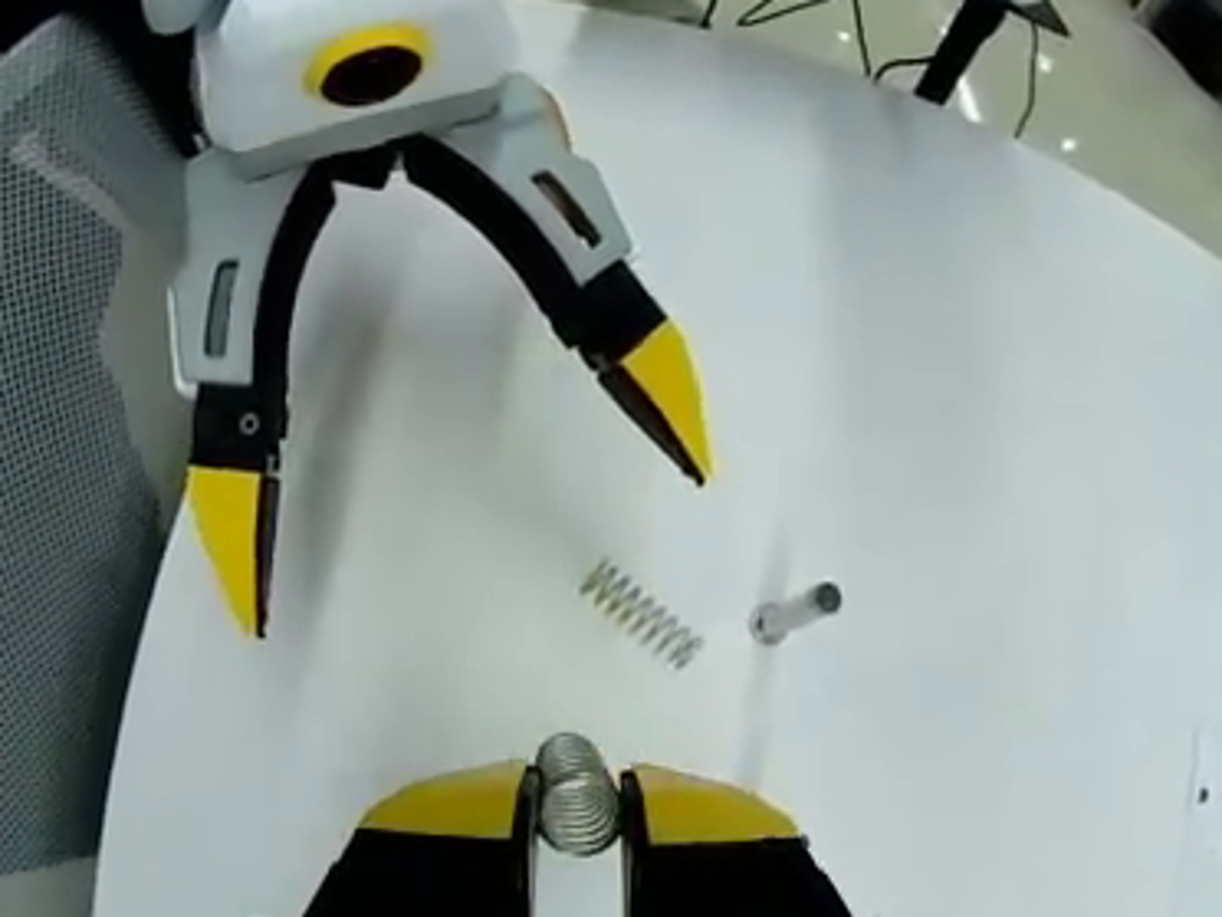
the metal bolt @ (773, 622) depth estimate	26.0 cm.
